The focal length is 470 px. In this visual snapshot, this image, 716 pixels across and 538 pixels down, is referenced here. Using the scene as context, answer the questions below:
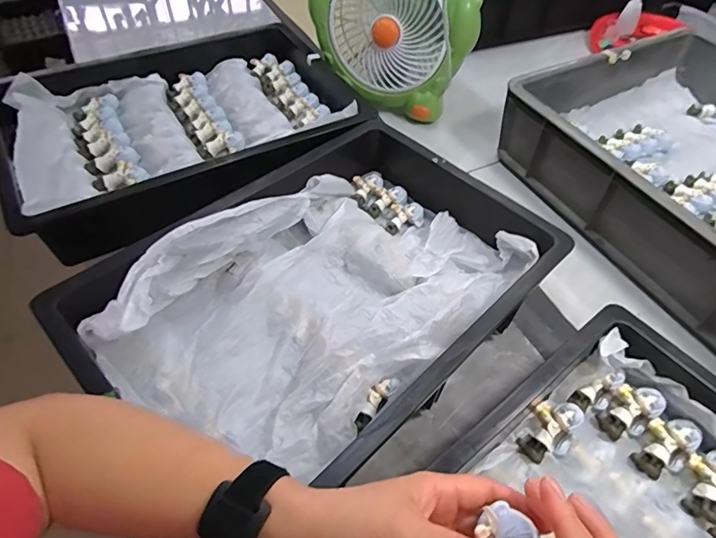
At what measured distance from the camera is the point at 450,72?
0.71 meters

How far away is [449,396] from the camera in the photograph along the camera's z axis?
475mm

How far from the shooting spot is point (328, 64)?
77.7 cm

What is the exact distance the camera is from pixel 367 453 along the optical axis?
350 millimetres

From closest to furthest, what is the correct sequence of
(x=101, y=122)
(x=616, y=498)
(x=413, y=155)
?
(x=616, y=498)
(x=413, y=155)
(x=101, y=122)

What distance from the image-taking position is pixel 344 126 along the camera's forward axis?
618 millimetres

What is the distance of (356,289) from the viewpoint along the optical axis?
1.772 feet

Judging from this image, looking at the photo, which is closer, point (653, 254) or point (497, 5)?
point (653, 254)

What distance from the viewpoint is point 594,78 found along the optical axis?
27.61 inches

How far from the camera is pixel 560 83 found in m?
0.68

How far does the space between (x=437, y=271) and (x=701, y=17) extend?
4.993 ft

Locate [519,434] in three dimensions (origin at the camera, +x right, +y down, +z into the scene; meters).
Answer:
(0.145, 0.149, 0.413)

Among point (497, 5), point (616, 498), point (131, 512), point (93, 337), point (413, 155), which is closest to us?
point (131, 512)

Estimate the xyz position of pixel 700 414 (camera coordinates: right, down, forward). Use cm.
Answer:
(29.6, 12.5, 38.7)

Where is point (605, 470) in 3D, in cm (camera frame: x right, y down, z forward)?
(21.6, 17.6, 39.6)

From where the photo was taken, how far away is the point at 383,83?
2.583ft

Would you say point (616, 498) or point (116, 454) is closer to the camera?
point (116, 454)

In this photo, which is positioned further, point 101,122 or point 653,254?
point 101,122

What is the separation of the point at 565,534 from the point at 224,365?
33.9 centimetres

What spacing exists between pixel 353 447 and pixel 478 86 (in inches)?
28.45

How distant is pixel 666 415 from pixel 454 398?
194 mm

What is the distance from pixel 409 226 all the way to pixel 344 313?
0.17m

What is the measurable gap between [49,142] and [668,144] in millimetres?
916
